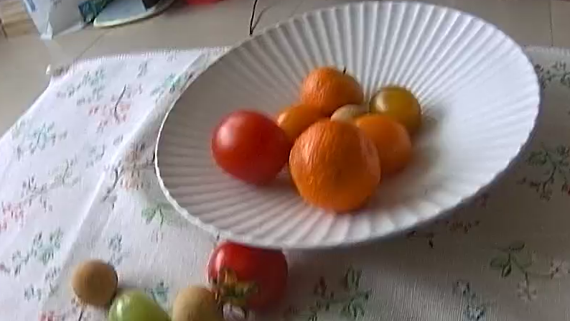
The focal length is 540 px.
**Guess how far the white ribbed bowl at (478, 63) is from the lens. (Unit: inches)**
11.2 inches

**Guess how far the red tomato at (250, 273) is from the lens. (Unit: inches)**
9.1 inches

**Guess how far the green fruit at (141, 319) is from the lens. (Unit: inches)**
9.3 inches

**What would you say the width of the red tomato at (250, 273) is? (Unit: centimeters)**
3.6 centimeters

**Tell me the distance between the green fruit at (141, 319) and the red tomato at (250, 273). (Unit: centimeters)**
5.5 centimeters

